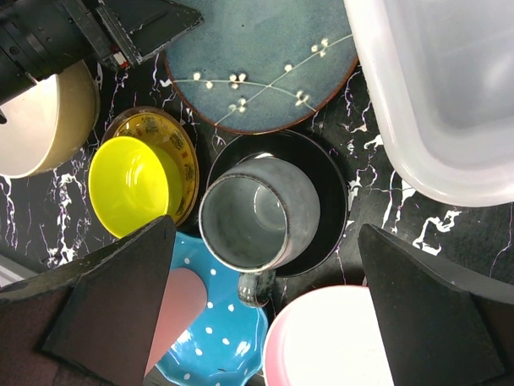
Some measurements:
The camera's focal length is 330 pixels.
[request] If the robot kept only the right half of the image, would the part of the small yellow bowl located at (133, 183) still be visible?
[reply] No.
[request] Moving the cream bowl located at (35, 140) the least distance sideways to touch a side border, which border, right or left, would it touch?
[reply] Left.
